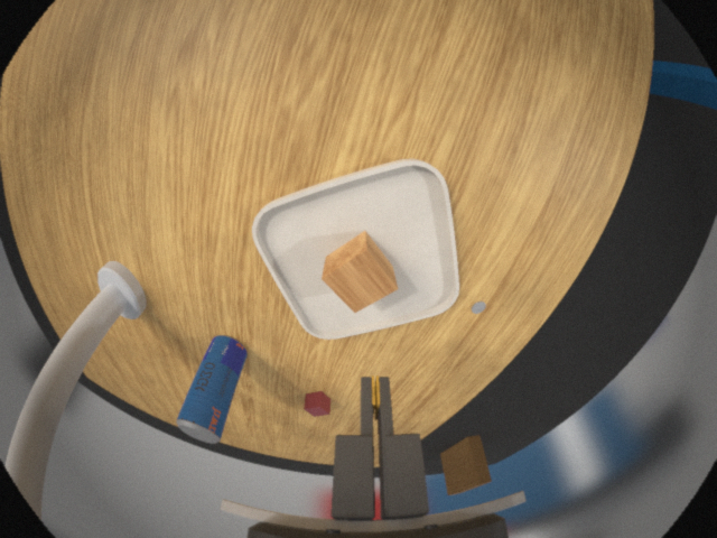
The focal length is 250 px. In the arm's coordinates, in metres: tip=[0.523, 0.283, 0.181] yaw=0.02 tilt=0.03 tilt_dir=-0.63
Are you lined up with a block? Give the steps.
Block: pixel (359, 272)
Going straight down, the gripper lands at: (367, 289)
Offset right in the image ~ -0.008 m
Offset up in the image ~ 0.016 m
Image right, in the arm's axes = (cos(yaw), sin(yaw)) = (cos(0.02), sin(0.02)) = (1.000, 0.020)
Image up, in the arm's axes = (-sin(yaw), cos(yaw)) = (-0.020, 1.000)
Move = offset right * image right + offset up * image up = -0.008 * (1.000, 0.020) + 0.016 * (-0.020, 1.000) = (-0.008, 0.016) m
Goal = tip + move = (0.523, 0.283) + (-0.008, 0.016) = (0.515, 0.299) m
Distance to move = sqrt((-0.008)**2 + 0.016**2) = 0.018 m
Lined up (within 0.02 m)? 0.018 < 0.02, so yes
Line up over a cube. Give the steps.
Cube: pixel (317, 404)
Going straight down, the gripper lands at: (367, 289)
Offset right in the image ~ -0.066 m
Offset up in the image ~ -0.230 m
Image right, in the arm's axes = (cos(yaw), sin(yaw)) = (cos(0.02), sin(0.02)) = (1.000, 0.020)
Image up, in the arm's axes = (-sin(yaw), cos(yaw)) = (-0.020, 1.000)
Move = offset right * image right + offset up * image up = -0.066 * (1.000, 0.020) + (-0.230) * (-0.020, 1.000) = (-0.061, -0.231) m
Goal = tip + move = (0.523, 0.283) + (-0.061, -0.231) = (0.462, 0.052) m
Distance to move = sqrt((-0.061)**2 + (-0.231)**2) = 0.239 m
Lined up before moving (within 0.02 m)? 0.239 >= 0.02, so no
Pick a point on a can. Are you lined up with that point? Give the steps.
Can: pixel (213, 390)
Going straight down, the gripper lands at: (367, 289)
Offset right in the image ~ -0.164 m
Offset up in the image ~ -0.109 m
Image right, in the arm's axes = (cos(yaw), sin(yaw)) = (cos(0.02), sin(0.02)) = (1.000, 0.020)
Image up, in the arm's axes = (-sin(yaw), cos(yaw)) = (-0.020, 1.000)
Move = offset right * image right + offset up * image up = -0.164 * (1.000, 0.020) + (-0.109) * (-0.020, 1.000) = (-0.162, -0.112) m
Goal = tip + move = (0.523, 0.283) + (-0.162, -0.112) = (0.361, 0.171) m
Distance to move = sqrt((-0.162)**2 + (-0.112)**2) = 0.197 m
Lined up (within 0.02 m)? 0.197 >= 0.02, so no
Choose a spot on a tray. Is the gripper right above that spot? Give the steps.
Tray: pixel (394, 224)
Going straight down, the gripper lands at: (367, 289)
Offset right in the image ~ 0.024 m
Offset up in the image ~ 0.042 m
Image right, in the arm's axes = (cos(yaw), sin(yaw)) = (cos(0.02), sin(0.02)) = (1.000, 0.020)
Image up, in the arm's axes = (-sin(yaw), cos(yaw)) = (-0.020, 1.000)
Move = offset right * image right + offset up * image up = 0.024 * (1.000, 0.020) + 0.042 * (-0.020, 1.000) = (0.023, 0.042) m
Goal = tip + move = (0.523, 0.283) + (0.023, 0.042) = (0.546, 0.325) m
Distance to move = sqrt(0.023**2 + 0.042**2) = 0.048 m
Lined up (within 0.02 m)? 0.048 >= 0.02, so no
